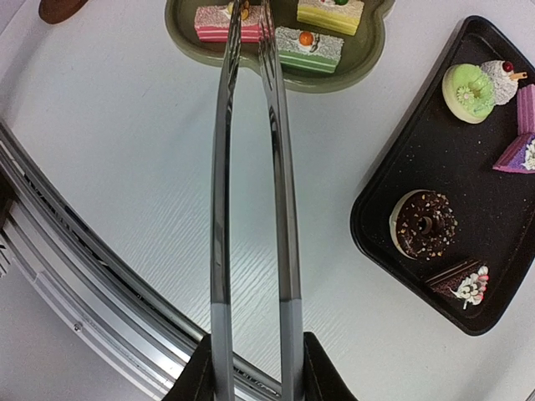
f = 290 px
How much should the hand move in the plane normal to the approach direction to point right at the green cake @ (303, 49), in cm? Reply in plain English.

The in-plane displacement from the gripper axis to the green cake @ (303, 49) amounts to 4.2 cm right and 10.7 cm up.

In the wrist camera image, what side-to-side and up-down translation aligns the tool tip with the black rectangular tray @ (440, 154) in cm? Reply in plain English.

To face the black rectangular tray head-on, the hand should translate 19.6 cm right and 1.5 cm up.

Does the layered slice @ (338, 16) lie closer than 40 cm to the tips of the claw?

Yes.

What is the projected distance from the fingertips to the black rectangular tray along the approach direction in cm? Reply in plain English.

Along the gripper's pointing direction, the black rectangular tray lies ahead of the fingertips by 19.8 cm.

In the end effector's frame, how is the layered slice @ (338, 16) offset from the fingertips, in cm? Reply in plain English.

The fingertips will meet the layered slice @ (338, 16) after a gripper-frame move of 7.9 cm right, 14.6 cm up and 22.9 cm forward.

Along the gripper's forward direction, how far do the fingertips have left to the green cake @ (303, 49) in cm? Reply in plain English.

The fingertips would draw even with the green cake @ (303, 49) after a forward move of 21.4 cm.

